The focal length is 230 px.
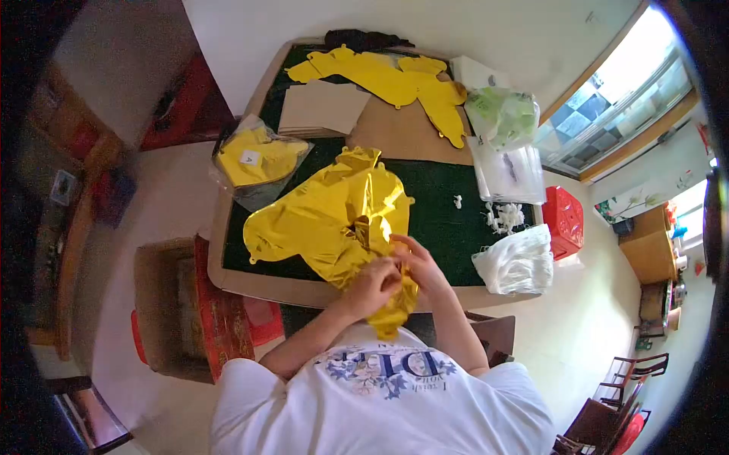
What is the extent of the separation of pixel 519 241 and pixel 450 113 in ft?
1.44

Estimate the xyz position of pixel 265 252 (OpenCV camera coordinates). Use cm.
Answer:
(-20.6, 5.6, 43.9)

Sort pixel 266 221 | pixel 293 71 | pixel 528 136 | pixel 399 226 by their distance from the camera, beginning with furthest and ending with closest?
pixel 293 71, pixel 528 136, pixel 399 226, pixel 266 221

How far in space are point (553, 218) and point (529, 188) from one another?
1.760 ft

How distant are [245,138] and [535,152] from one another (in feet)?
3.02

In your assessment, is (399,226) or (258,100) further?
(258,100)

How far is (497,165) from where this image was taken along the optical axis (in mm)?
607

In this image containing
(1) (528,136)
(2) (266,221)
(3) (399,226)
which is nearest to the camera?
(2) (266,221)

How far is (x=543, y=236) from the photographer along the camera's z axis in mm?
552

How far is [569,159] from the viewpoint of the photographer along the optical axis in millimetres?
1736

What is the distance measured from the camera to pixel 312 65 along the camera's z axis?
0.64 metres

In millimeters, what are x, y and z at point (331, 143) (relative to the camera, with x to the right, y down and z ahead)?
(-90, -206, 565)

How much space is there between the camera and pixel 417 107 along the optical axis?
2.096 feet

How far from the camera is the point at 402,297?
1.413ft

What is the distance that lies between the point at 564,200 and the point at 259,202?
4.614 ft

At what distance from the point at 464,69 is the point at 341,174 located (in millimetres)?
690

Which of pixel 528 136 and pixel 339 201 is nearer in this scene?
pixel 339 201

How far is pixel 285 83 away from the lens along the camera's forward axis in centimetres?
60.9

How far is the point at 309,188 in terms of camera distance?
504 mm

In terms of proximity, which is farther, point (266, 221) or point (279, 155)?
point (279, 155)

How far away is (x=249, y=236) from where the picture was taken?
43.7 centimetres

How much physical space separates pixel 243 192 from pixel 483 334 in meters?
1.00

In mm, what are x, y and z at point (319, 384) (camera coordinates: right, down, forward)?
(-57, 192, 229)
